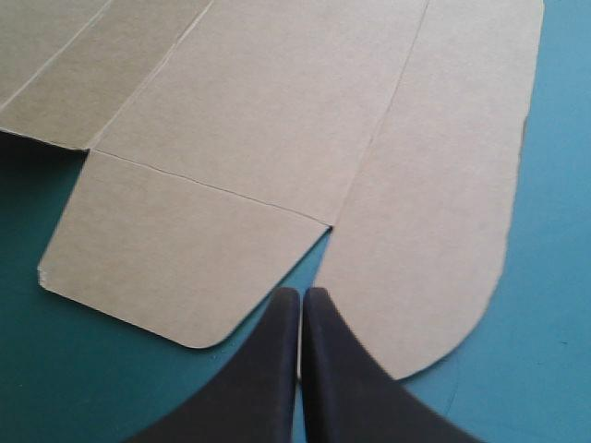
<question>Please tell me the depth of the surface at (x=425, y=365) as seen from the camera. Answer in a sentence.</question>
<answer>The estimated depth of the surface at (x=425, y=365) from the camera is 22.4 centimetres.</answer>
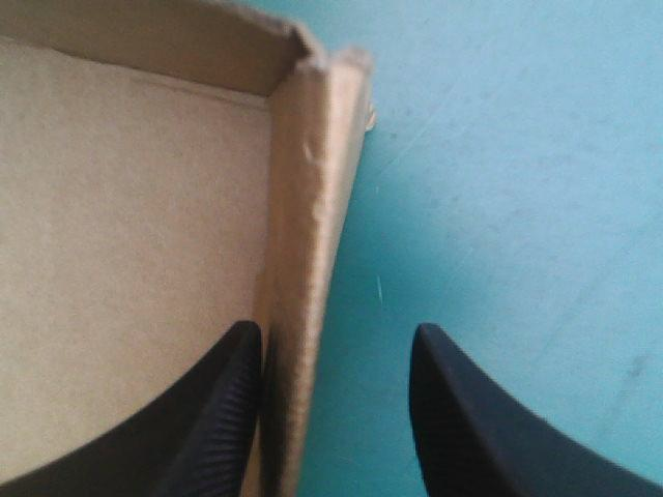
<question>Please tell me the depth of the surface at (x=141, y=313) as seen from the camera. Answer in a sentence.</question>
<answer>The estimated depth of the surface at (x=141, y=313) from the camera is 19.5 centimetres.</answer>
